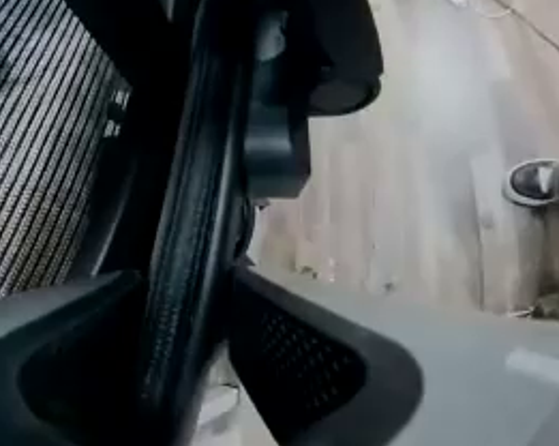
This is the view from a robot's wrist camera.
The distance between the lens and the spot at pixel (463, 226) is 83 cm.
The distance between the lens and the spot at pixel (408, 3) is 93 cm.
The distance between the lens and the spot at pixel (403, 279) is 86 cm.
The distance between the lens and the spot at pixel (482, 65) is 85 cm.
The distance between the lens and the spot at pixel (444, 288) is 83 cm.
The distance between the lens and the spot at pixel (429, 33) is 90 cm.
